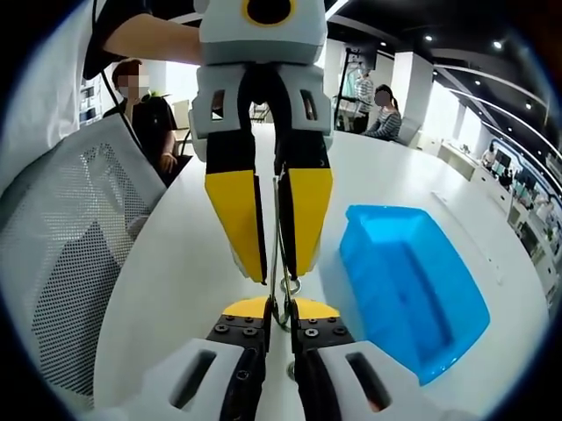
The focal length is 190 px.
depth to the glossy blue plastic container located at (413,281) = 16.3 cm
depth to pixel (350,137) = 63.7 cm
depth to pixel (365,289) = 13.7 cm
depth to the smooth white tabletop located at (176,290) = 13.9 cm
